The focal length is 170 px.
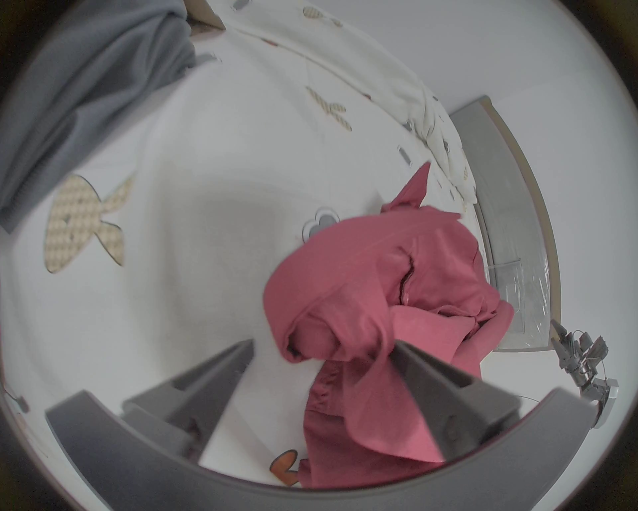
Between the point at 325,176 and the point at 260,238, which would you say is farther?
the point at 325,176

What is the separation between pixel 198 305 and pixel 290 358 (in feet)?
0.192

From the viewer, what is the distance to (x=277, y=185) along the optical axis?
0.370ft

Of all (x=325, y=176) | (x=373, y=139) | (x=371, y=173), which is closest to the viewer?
(x=325, y=176)

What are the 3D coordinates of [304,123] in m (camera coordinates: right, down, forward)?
(-0.014, -0.128, 0.140)

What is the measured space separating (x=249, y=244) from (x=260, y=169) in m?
0.054

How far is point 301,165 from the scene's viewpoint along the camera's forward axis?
12.7 cm

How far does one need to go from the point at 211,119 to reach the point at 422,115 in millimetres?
453

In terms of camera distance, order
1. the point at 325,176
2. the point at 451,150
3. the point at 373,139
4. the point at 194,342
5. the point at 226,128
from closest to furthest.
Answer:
the point at 194,342
the point at 226,128
the point at 325,176
the point at 373,139
the point at 451,150

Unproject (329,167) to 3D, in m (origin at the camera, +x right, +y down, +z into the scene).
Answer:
(0.009, -0.080, 0.145)

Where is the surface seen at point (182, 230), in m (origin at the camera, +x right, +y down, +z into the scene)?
(-0.071, -0.013, 0.075)

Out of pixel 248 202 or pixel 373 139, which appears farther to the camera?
pixel 373 139

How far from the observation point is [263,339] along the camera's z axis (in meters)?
0.088

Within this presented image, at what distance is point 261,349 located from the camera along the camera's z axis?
87 mm

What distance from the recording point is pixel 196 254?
78 millimetres

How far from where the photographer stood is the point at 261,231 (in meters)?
0.101

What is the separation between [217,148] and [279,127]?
0.197ft

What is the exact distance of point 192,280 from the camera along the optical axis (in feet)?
0.244

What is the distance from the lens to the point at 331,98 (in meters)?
0.188

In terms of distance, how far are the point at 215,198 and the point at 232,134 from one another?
0.054 meters

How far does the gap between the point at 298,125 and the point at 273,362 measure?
0.618ft

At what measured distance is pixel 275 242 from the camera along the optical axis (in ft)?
0.343

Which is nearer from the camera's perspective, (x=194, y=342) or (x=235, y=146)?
(x=194, y=342)
